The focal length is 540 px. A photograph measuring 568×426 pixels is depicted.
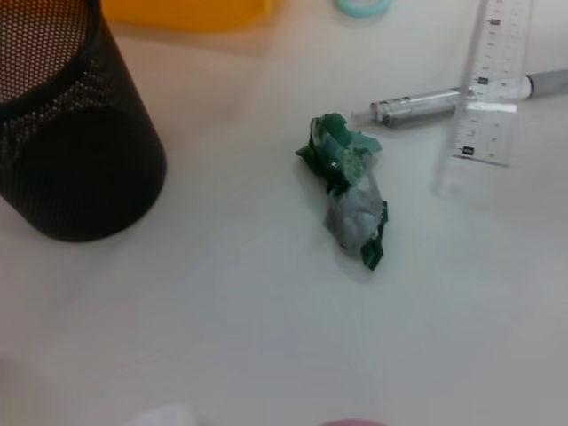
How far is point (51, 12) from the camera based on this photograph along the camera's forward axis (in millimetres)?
208

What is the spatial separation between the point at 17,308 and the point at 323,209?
0.154 meters

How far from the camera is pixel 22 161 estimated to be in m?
0.209

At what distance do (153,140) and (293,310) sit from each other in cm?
10.7

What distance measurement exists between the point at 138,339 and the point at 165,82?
0.495ft

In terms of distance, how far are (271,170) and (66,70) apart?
4.83 inches

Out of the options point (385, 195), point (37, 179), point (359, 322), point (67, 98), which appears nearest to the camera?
point (67, 98)

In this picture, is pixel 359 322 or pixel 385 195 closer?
pixel 359 322

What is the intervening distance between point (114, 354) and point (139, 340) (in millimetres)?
12

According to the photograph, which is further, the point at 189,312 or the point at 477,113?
the point at 477,113

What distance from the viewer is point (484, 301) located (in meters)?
0.248

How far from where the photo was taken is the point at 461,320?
24.4 cm

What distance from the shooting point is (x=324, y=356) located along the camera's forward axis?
0.789 ft

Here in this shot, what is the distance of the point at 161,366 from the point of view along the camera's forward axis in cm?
24.3

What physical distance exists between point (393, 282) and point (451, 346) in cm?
3.7

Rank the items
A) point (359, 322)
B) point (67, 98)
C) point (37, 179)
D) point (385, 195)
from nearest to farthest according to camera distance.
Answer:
point (67, 98) → point (37, 179) → point (359, 322) → point (385, 195)

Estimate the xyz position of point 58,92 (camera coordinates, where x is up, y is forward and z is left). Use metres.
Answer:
(0.043, 0.190, 0.077)

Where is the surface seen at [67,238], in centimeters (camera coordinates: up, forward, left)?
(-1.1, 26.9, 10.4)

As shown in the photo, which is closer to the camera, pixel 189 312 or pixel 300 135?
pixel 189 312

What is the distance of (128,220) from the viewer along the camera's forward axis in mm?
271

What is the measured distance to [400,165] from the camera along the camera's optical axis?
28.2 cm

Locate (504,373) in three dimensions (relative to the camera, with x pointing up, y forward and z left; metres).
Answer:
(-0.068, 0.233, -0.097)

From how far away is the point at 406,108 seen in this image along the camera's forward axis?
0.288 m
